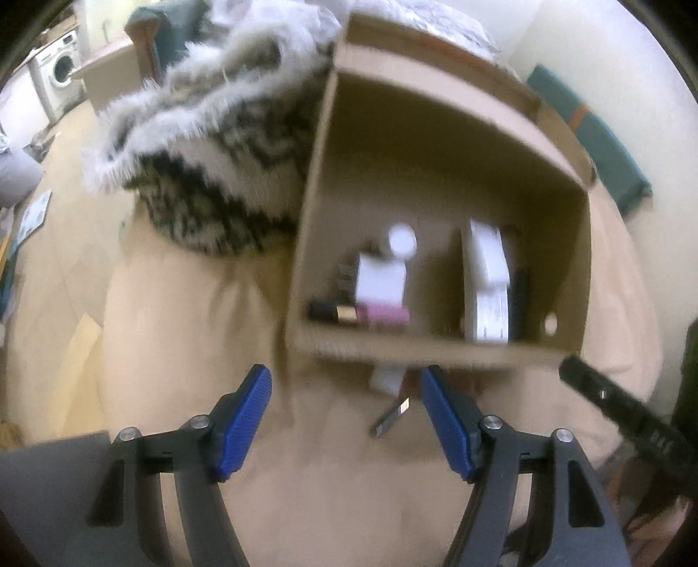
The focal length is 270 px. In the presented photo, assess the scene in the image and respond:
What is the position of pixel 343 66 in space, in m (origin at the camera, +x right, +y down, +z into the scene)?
(-0.002, -0.155, 0.131)

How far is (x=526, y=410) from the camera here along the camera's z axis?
0.24 m

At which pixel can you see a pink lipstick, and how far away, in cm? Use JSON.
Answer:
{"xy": [371, 313], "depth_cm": 21.1}

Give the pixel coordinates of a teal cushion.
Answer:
(598, 139)

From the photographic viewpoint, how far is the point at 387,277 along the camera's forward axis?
22.0 cm

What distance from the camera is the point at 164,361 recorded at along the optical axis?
0.609 feet

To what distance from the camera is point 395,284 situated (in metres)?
0.22

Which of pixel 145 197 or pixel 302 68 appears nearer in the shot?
pixel 302 68

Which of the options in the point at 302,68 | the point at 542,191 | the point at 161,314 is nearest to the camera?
the point at 302,68

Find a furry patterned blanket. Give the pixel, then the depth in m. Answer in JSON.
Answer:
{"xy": [209, 144], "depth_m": 0.176}

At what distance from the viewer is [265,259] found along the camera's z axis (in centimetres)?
23.4

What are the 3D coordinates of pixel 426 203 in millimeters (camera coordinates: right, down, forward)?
(82, -94, 250)

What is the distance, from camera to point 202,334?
0.20 metres

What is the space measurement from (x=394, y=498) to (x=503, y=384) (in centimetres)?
16.3

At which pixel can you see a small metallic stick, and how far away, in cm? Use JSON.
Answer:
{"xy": [390, 418], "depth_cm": 20.9}

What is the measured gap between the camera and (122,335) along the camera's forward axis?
0.602 ft

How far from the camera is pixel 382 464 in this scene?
194 millimetres

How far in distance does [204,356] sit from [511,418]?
312mm

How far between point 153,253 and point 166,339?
0.09 meters

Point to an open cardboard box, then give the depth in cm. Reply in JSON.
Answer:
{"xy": [305, 227], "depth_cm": 13.3}

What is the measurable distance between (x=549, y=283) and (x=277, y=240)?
29.6 centimetres

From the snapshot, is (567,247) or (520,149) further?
(567,247)
